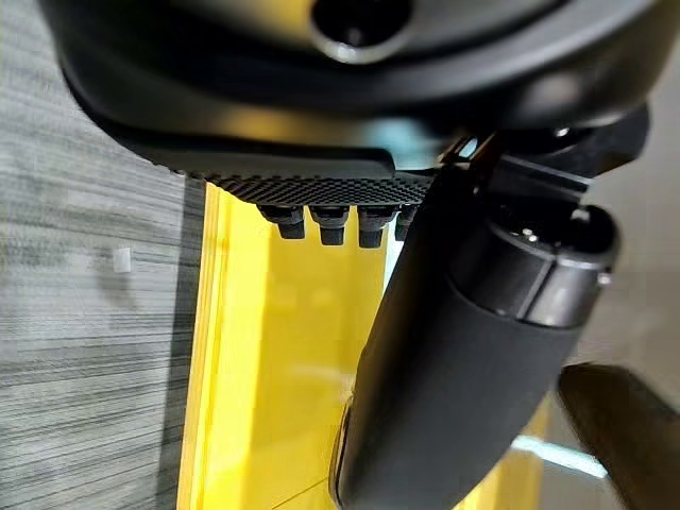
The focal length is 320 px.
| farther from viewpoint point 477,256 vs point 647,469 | point 647,469 |
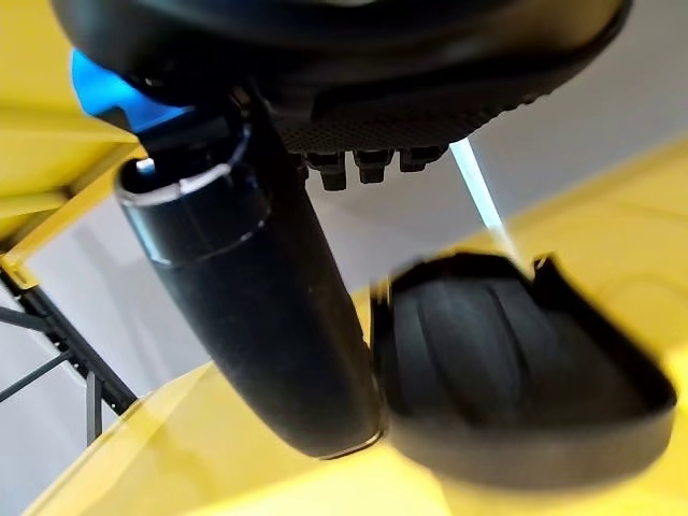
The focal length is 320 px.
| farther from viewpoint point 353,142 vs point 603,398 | point 603,398 |
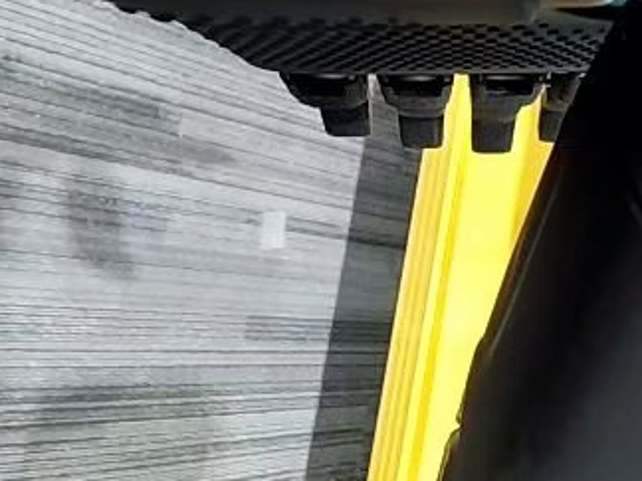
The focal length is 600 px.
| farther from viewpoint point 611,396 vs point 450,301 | point 450,301 |
